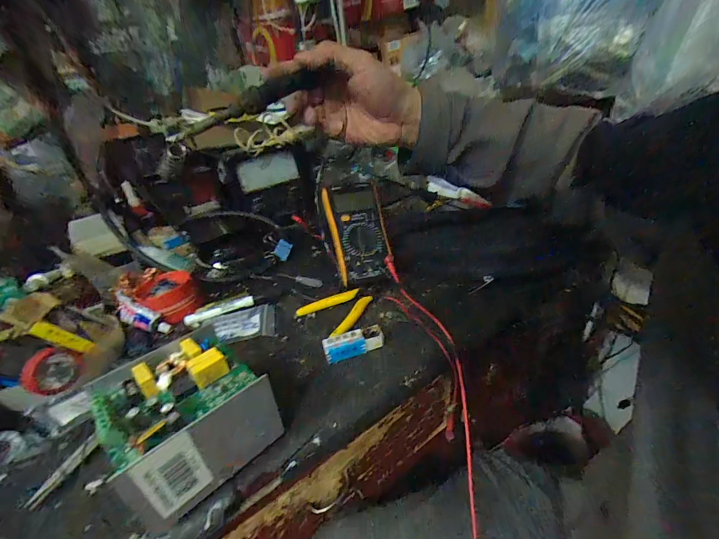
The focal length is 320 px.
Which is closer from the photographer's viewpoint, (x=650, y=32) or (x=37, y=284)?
(x=650, y=32)

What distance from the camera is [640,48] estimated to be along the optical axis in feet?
1.157

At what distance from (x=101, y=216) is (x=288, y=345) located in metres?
0.470

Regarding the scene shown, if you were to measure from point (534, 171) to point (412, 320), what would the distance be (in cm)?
21.8

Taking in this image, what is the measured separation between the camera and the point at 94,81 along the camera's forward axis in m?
0.654

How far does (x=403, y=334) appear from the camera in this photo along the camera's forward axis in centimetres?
40.1

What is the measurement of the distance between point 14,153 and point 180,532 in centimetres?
64.4

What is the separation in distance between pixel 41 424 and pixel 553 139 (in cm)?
60.0

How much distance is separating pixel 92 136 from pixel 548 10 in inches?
30.50

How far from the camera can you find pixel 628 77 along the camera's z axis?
364mm

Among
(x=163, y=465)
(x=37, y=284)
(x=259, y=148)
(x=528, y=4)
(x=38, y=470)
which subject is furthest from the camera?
(x=259, y=148)

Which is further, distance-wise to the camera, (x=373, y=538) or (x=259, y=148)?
(x=259, y=148)

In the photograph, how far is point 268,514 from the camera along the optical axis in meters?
0.312

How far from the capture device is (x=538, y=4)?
1.249ft

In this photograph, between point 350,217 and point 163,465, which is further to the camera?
point 350,217

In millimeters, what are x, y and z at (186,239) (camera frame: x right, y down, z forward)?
(-333, -58, 624)

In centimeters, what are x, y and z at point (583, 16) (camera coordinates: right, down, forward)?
(25.0, -28.2, 36.0)

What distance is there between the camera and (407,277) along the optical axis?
45.2 cm

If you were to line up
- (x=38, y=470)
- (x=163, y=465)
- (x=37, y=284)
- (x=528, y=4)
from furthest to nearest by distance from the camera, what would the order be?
1. (x=37, y=284)
2. (x=528, y=4)
3. (x=38, y=470)
4. (x=163, y=465)

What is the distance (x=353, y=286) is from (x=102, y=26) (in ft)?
1.969

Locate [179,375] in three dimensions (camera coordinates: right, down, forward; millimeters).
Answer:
(-155, 91, 278)

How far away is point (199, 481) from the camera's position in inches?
9.32

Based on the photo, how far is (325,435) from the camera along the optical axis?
1.002ft
